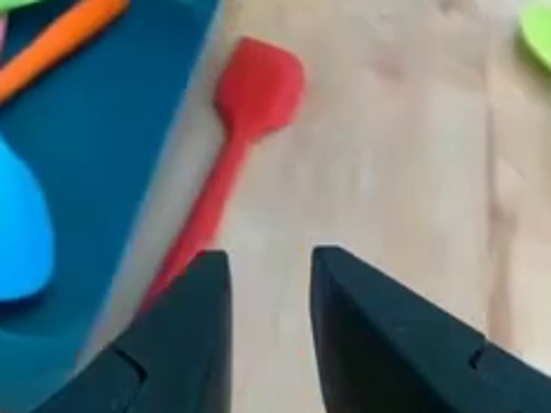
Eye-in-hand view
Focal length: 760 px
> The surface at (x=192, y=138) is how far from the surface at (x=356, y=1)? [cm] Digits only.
16.0
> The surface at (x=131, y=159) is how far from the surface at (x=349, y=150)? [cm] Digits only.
10.4
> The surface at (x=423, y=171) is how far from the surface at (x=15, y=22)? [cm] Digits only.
20.5
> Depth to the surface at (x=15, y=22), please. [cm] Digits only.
34.3
